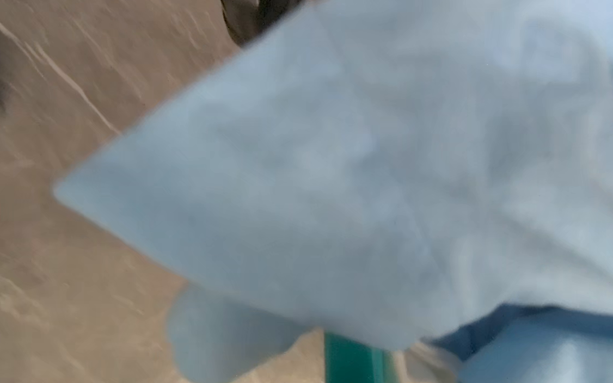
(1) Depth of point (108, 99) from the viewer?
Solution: 22.6 cm
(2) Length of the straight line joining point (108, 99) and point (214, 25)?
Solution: 7.1 cm
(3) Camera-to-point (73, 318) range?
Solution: 21.2 cm
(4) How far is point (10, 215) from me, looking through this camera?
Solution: 21.9 cm
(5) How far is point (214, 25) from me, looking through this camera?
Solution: 23.0 cm
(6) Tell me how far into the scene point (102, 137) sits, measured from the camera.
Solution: 22.3 cm
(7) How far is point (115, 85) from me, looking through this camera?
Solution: 22.7 cm
